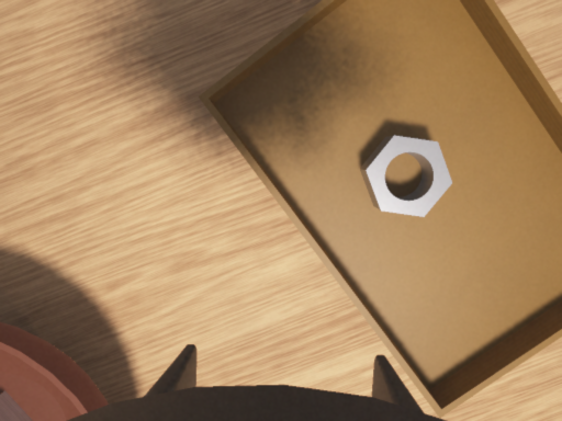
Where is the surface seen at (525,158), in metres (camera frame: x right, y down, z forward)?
(0.134, -0.029, 0.250)

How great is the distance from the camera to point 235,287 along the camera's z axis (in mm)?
263

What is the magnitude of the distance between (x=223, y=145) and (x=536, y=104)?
0.17 metres

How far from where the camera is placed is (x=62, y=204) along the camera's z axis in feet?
0.85

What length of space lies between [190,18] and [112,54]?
1.84 inches

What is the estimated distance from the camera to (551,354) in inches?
10.50

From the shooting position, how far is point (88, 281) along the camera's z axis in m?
0.26

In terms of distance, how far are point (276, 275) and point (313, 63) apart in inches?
4.71

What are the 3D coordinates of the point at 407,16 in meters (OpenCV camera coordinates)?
(0.067, -0.102, 0.241)

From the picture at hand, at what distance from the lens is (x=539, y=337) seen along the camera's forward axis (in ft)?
0.81

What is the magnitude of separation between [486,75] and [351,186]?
0.09 meters

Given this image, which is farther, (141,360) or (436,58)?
(141,360)

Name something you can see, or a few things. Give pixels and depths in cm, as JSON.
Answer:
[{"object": "nut", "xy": [428, 181], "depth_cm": 23.8}, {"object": "tray", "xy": [497, 150], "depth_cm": 24.9}]

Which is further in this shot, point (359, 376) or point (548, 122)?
point (359, 376)

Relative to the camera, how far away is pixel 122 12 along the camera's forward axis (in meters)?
0.24

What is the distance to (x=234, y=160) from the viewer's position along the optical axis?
25.4 centimetres

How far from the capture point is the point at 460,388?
9.89 inches
